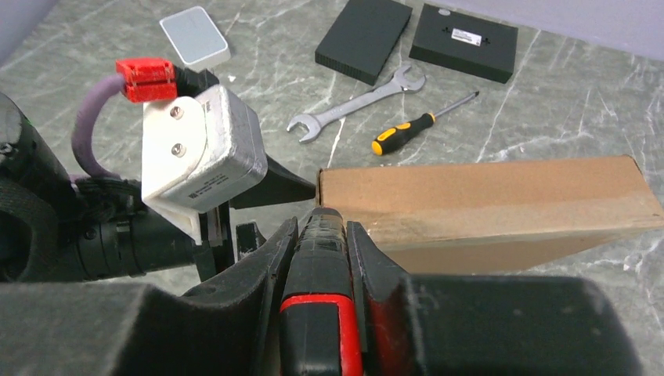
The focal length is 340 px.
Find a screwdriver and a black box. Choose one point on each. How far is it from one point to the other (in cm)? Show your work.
Screwdriver: at (395, 137), depth ≈ 44.9 cm
Black box: at (462, 42), depth ≈ 52.8 cm
Difference across the image ≈ 19.9 cm
Depth difference = 52.8 − 44.9 = 7.9 cm
Distance = √(difference across the image² + depth difference²) = √(19.9² + 7.9²) = 21.4 cm
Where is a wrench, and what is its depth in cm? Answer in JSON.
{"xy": [399, 85], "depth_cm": 50.9}
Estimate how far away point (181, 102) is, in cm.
14.4
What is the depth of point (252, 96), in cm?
49.5
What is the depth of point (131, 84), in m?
0.138
